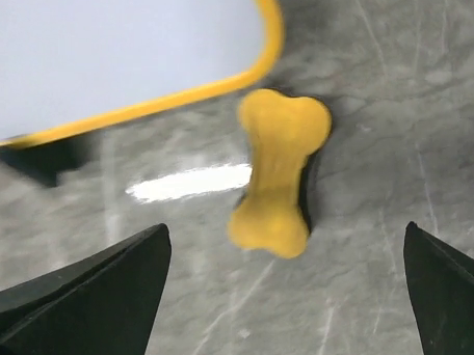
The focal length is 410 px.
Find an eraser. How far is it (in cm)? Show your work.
Location: (275, 172)
Edge pixels: (258, 248), (289, 96)
Size in pixels = √((289 − 258)² + (248 − 96)²) = 155 px
Real size ≈ 7.0 cm
Distance = focal length × real size / size in pixels = 410 × 7.0 / 155 = 18.5 cm
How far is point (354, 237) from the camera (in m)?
0.198
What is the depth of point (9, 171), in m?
0.222
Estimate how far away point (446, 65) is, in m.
0.164
